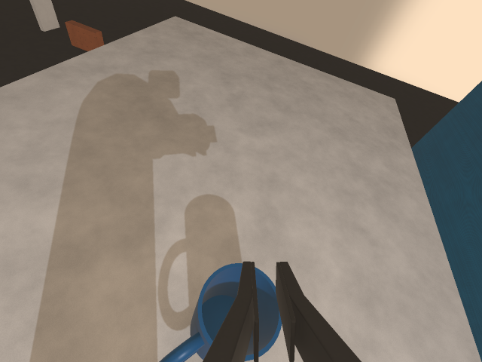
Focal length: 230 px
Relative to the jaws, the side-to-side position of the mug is 37 mm to the left.
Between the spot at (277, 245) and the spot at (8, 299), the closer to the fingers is the spot at (277, 245).
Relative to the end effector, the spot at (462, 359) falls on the right.
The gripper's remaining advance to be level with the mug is 121 mm.
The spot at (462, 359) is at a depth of 282 mm.
